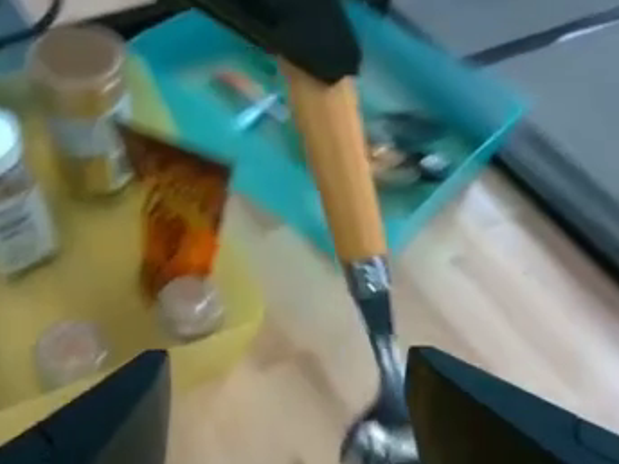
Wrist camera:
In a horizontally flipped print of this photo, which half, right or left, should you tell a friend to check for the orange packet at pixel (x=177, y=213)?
right
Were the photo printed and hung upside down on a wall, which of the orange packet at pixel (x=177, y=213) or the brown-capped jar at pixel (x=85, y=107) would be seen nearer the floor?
the brown-capped jar
